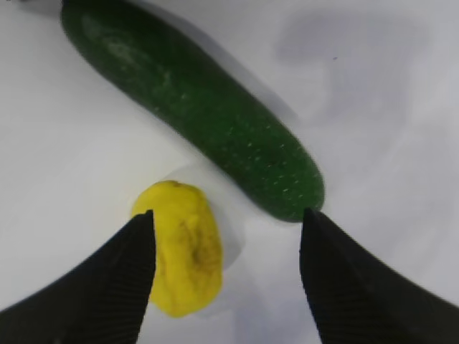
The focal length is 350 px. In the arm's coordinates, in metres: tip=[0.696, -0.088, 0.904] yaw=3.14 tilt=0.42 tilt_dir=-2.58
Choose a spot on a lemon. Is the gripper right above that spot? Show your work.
Lemon: pixel (188, 275)
Where the gripper would land: (180, 184)
Gap right in the image ~ -0.002 m
Gap up in the image ~ -0.040 m
Image right, in the arm's axes = (cos(yaw), sin(yaw)) = (cos(3.14), sin(3.14)) = (-1.000, 0.002)
Image up, in the arm's axes = (-sin(yaw), cos(yaw)) = (-0.002, -1.000)
Move = gap right * image right + gap up * image up = -0.002 * (-1.000, 0.002) + (-0.040) * (-0.002, -1.000) = (0.002, 0.040) m
Goal = tip + move = (0.696, -0.088) + (0.002, 0.040) = (0.698, -0.048) m
Length of the move = sqrt(0.002**2 + 0.040**2) = 0.040 m
Lined up (within 0.02 m)? 0.040 >= 0.02, so no
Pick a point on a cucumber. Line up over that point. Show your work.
Cucumber: pixel (138, 51)
Where the gripper would land: (180, 184)
Gap right in the image ~ -0.018 m
Gap up in the image ~ 0.064 m
Image right, in the arm's axes = (cos(yaw), sin(yaw)) = (cos(3.14), sin(3.14)) = (-1.000, 0.002)
Image up, in the arm's axes = (-sin(yaw), cos(yaw)) = (-0.002, -1.000)
Move = gap right * image right + gap up * image up = -0.018 * (-1.000, 0.002) + 0.064 * (-0.002, -1.000) = (0.018, -0.064) m
Goal = tip + move = (0.696, -0.088) + (0.018, -0.064) = (0.714, -0.152) m
Length of the move = sqrt(0.018**2 + (-0.064)**2) = 0.066 m
Already lined up (within 0.02 m)? 0.066 >= 0.02, so no
